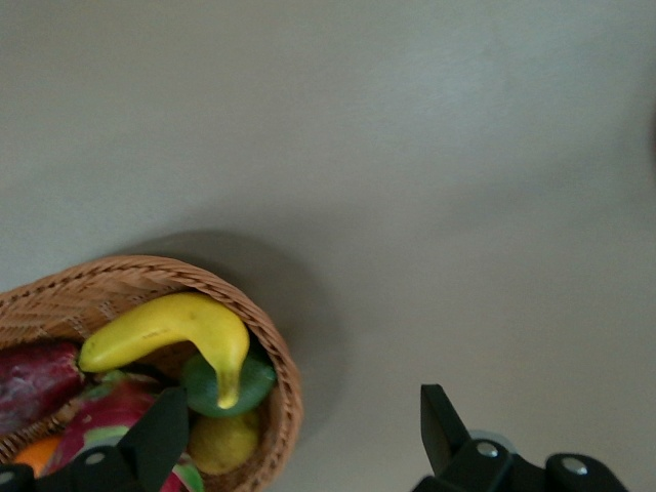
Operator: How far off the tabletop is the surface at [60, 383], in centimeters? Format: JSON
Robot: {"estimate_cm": 6.6}
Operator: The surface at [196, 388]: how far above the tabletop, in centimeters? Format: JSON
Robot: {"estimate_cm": 7.8}
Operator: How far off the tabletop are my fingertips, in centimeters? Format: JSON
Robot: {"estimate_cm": 20.0}
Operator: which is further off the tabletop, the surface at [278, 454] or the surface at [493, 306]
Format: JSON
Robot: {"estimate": "surface at [278, 454]"}
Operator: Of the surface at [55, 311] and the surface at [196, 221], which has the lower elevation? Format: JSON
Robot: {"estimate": "surface at [196, 221]"}
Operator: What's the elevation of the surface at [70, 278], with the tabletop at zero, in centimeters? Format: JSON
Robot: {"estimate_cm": 6.3}
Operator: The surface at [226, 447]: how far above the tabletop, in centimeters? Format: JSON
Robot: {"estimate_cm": 6.5}
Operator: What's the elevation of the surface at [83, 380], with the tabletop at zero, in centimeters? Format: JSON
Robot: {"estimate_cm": 5.6}
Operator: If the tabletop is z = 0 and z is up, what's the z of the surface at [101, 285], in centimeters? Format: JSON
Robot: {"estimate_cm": 5.4}
